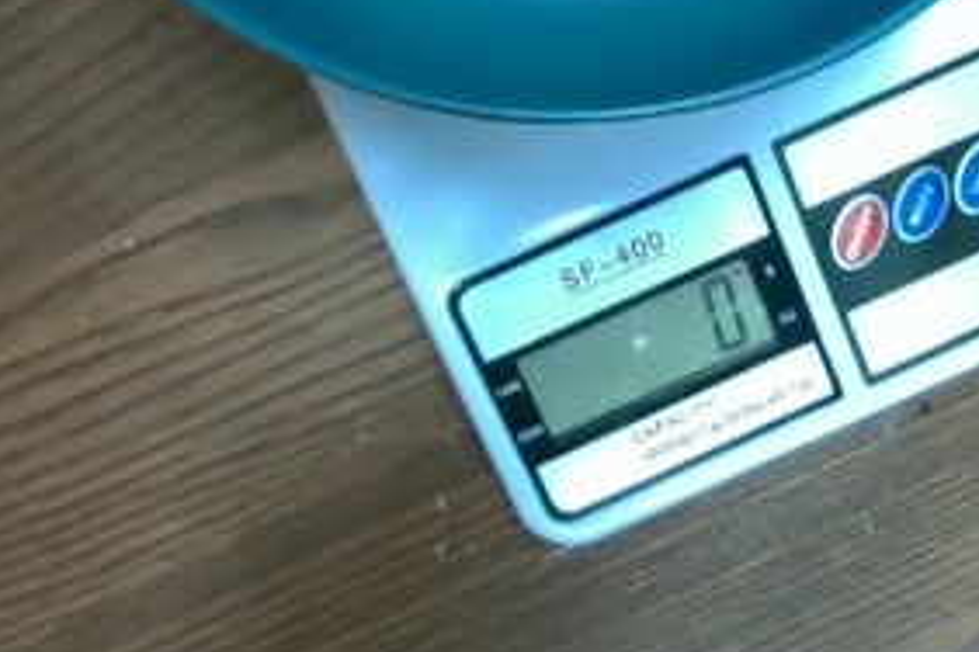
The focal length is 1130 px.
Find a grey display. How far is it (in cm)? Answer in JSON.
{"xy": [699, 327], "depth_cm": 23.5}
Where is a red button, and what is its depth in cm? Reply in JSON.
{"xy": [859, 227], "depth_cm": 23.5}
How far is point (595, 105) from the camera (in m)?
0.150
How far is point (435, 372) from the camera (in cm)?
25.0
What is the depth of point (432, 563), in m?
0.254
